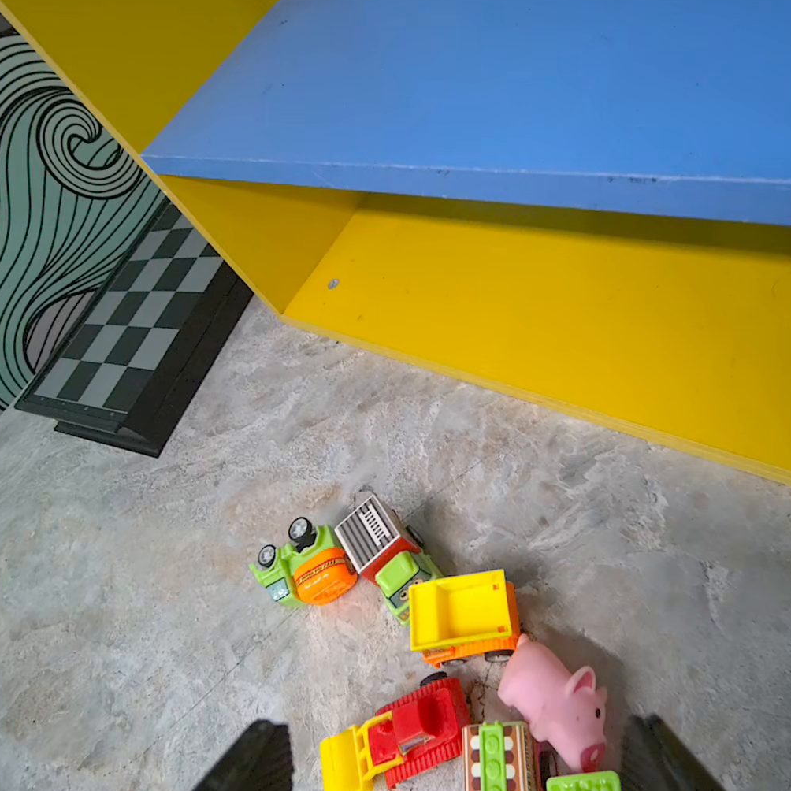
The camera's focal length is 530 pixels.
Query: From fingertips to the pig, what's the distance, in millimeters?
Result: 112 mm
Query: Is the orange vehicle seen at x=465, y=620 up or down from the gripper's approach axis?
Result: down
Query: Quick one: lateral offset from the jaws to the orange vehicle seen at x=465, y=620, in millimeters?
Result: 8 mm to the right
